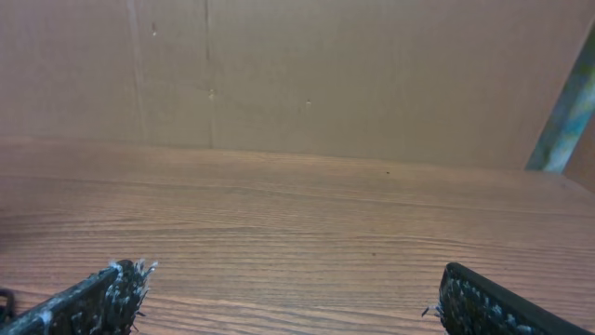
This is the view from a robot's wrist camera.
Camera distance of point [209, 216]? Roughly 424 millimeters.
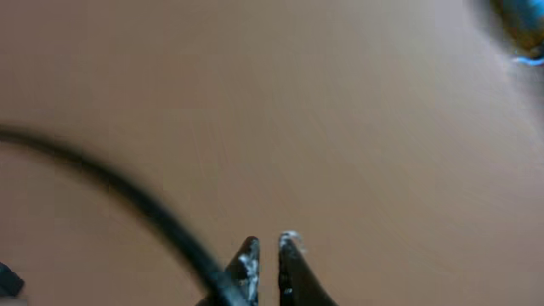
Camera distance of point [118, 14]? Roughly 269 millimeters.
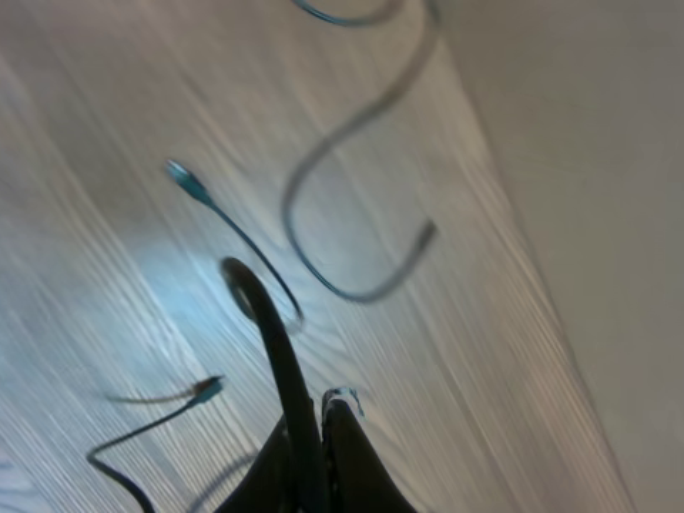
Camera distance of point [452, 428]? Roughly 534 millimeters.
